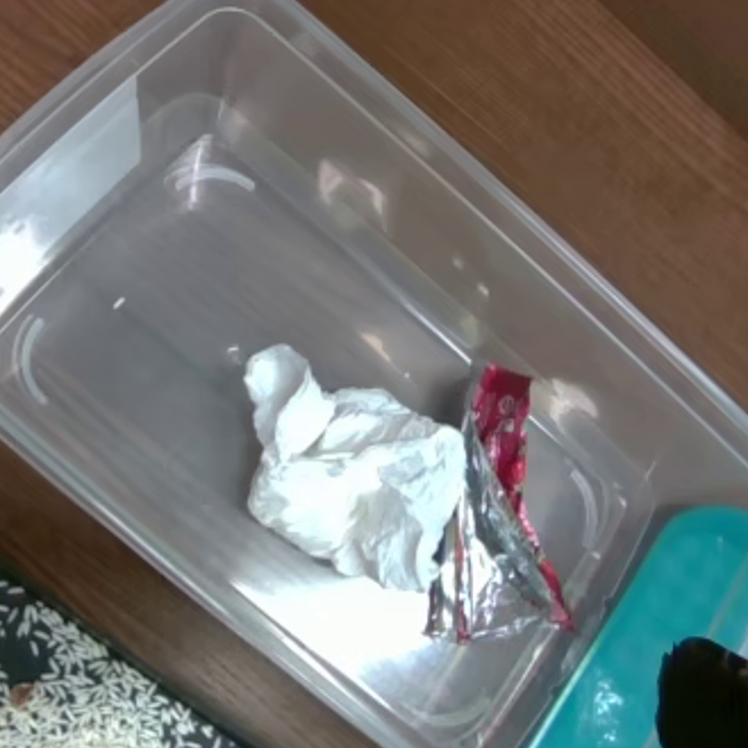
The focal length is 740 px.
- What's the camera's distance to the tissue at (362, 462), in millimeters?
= 316
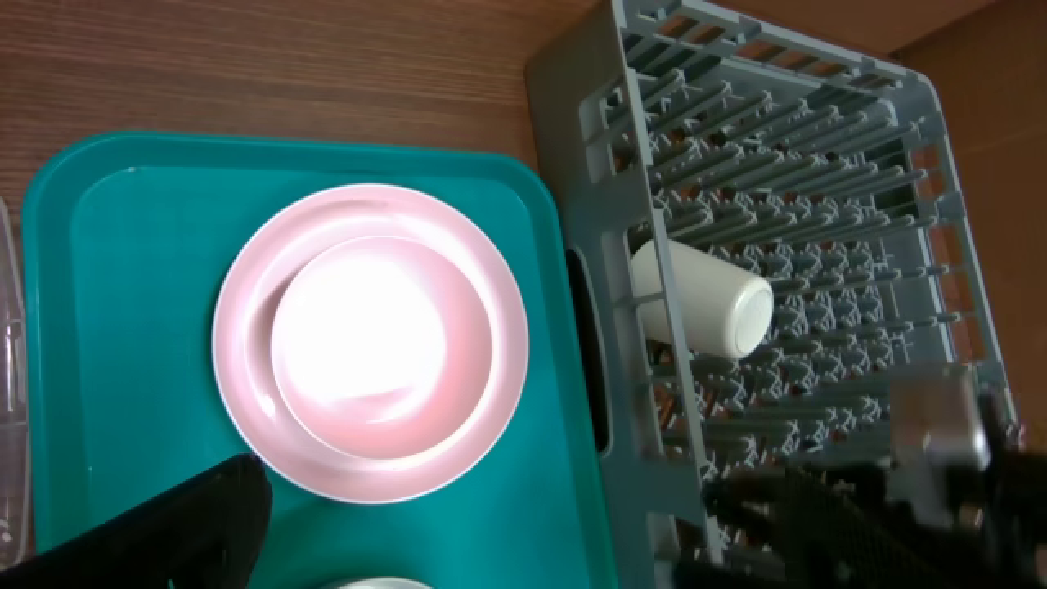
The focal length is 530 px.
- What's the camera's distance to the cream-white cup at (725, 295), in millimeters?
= 336
